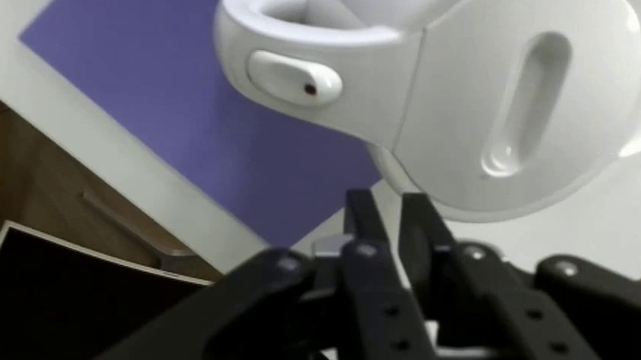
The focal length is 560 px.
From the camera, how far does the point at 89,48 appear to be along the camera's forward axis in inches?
13.88

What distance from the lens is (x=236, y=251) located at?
1.538ft

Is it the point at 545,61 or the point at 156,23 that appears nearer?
the point at 545,61

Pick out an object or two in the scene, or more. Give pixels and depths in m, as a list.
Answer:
- white kettle (460, 88): 0.214 m
- purple sheet (135, 65): 0.364 m

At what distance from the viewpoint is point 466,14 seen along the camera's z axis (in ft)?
0.65

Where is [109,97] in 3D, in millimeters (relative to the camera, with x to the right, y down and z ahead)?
(-145, -57, 373)

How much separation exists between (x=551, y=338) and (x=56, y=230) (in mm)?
1331

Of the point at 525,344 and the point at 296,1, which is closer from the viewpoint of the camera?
the point at 525,344

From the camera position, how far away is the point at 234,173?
0.42 metres

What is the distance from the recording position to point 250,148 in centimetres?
41.5

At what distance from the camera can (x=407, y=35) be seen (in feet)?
0.66

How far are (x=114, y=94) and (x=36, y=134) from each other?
2.898 ft

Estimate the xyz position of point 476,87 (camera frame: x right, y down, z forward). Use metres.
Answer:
(0.059, -0.035, 0.215)

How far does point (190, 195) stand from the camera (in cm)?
43.0

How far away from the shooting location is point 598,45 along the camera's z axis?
0.698 ft

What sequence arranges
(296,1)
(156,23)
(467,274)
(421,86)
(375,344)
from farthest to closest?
1. (156,23)
2. (296,1)
3. (421,86)
4. (467,274)
5. (375,344)

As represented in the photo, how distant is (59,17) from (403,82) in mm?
242

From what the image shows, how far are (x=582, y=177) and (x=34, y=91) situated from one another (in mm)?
331
